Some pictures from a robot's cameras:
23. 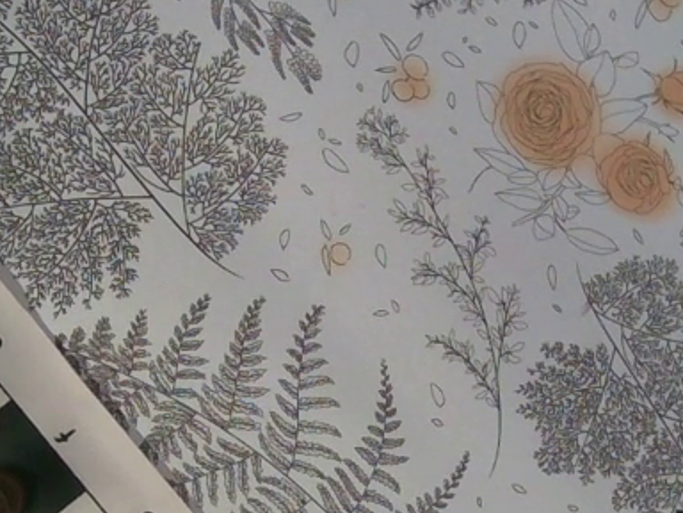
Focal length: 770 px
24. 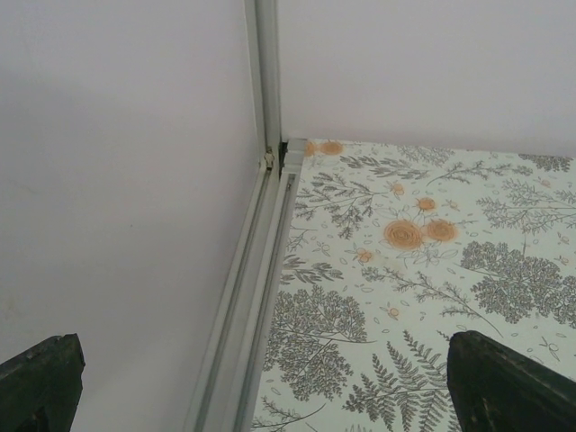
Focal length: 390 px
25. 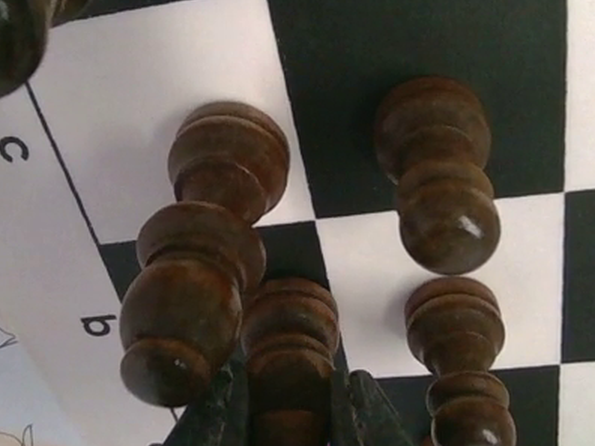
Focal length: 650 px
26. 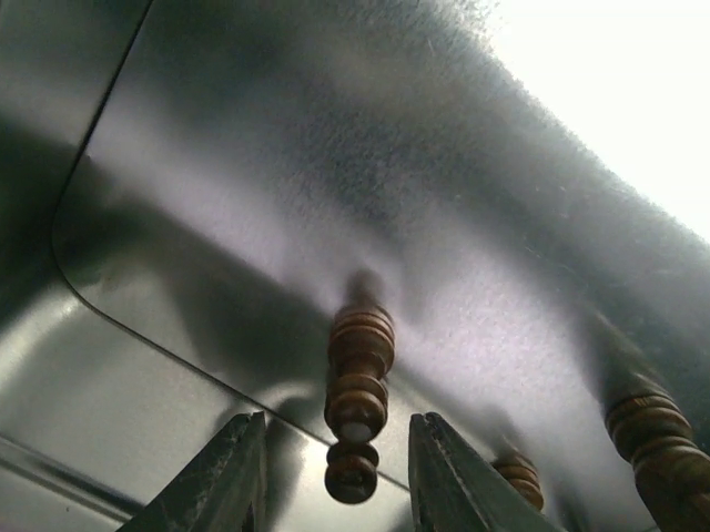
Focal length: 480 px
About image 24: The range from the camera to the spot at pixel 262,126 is 52.4 centimetres.
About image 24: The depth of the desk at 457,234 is 42.9 centimetres.
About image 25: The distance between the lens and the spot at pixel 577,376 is 12.0 centimetres.
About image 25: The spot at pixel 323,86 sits 8.9 centimetres from the camera.
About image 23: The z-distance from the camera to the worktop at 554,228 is 27.7 centimetres.
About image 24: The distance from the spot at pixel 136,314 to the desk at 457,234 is 33.9 centimetres.
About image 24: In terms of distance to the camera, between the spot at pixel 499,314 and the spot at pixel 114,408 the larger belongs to the spot at pixel 499,314.
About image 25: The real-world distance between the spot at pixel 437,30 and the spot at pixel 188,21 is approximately 3.3 centimetres.
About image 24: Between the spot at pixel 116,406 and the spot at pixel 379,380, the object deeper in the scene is the spot at pixel 379,380.
